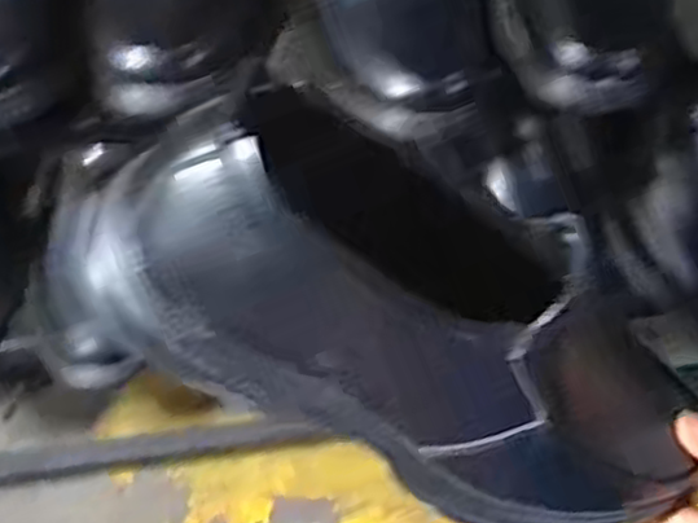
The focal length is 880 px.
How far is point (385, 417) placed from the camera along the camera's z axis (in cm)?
32.0

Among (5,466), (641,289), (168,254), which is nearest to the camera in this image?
(168,254)

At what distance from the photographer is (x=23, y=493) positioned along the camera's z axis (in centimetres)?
96.7

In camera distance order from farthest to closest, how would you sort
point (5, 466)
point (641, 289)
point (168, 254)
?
point (5, 466)
point (641, 289)
point (168, 254)

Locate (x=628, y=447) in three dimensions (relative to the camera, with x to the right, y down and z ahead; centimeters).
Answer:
(12.1, 8.0, 36.7)

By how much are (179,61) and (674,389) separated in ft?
0.98

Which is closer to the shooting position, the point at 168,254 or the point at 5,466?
the point at 168,254

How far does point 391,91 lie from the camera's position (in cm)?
45.4

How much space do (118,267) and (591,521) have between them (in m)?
0.22

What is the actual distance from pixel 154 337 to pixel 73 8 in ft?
0.86

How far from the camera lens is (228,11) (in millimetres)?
498

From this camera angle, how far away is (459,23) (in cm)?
49.3

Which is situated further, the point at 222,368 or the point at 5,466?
the point at 5,466

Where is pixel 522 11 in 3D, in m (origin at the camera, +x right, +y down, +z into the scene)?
(0.100, -0.143, 0.503)

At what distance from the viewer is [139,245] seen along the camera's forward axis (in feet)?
0.95

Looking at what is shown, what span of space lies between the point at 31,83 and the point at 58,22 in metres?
0.04

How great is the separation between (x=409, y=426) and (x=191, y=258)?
0.10 m

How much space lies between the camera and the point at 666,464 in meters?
0.38

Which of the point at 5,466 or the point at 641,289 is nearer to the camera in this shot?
the point at 641,289

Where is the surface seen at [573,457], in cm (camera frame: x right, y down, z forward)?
(9.2, 8.1, 35.2)

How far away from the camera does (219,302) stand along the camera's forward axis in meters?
0.29

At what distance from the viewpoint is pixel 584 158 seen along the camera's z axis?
0.69 metres

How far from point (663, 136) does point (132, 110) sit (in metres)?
0.42
